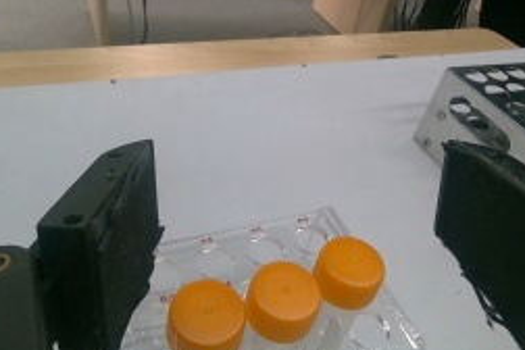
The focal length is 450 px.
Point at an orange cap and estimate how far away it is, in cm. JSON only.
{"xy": [207, 315], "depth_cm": 11.7}
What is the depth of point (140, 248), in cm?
9.4
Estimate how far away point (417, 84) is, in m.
0.489
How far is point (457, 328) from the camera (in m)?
0.267
